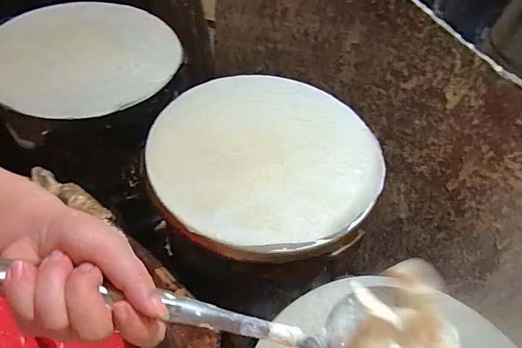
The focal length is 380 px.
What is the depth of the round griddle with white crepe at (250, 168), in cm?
62.7
